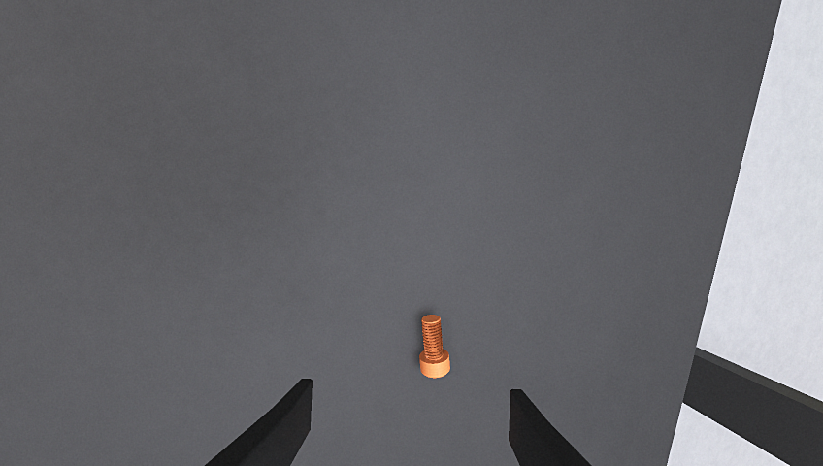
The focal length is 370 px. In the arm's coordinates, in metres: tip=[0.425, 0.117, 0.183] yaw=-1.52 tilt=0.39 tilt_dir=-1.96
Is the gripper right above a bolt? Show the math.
Bolt: at (433, 349)
Going straight down, the gripper lands at: (337, 270)
Error right in the picture ≈ 0.094 m
Error up in the picture ≈ -0.081 m
Picture right, in the arm's axes = (cos(yaw), sin(yaw)) = (cos(-1.52), sin(-1.52)) = (0.051, -0.999)
Picture up, in the arm's axes = (-sin(yaw), cos(yaw)) = (0.999, 0.051)
Move = error right × picture right + error up × picture up = 0.094 × (0.051, -0.999) + (-0.081) × (0.999, 0.051) = (-0.076, -0.098) m
Target = tip + move = (0.425, 0.117) + (-0.076, -0.098) = (0.349, 0.019) m
Length of the move = √((-0.076)² + (-0.098)²) = 0.124 m
Lined up (within 0.02 m)? 0.124 ≥ 0.02, so no
